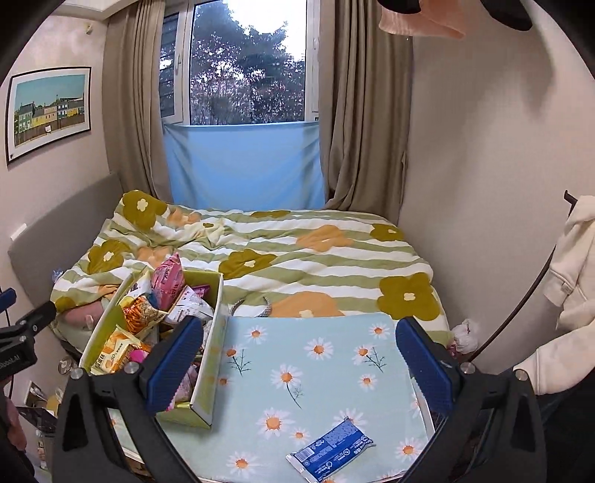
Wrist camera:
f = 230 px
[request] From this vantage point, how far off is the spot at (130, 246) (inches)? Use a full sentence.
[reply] The depth of the spot at (130, 246) is 38.8in.
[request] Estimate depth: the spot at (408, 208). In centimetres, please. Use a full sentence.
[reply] The range from the camera to the spot at (408, 208) is 136.0cm.
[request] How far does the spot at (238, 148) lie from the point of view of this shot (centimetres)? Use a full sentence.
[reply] Looking through the camera, the spot at (238, 148) is about 144.0cm away.
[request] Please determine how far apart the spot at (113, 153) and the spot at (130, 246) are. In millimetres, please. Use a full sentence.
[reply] The direct distance between the spot at (113, 153) and the spot at (130, 246) works out to 837mm.
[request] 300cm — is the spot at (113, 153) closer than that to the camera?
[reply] Yep.
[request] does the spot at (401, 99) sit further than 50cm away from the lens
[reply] Yep.
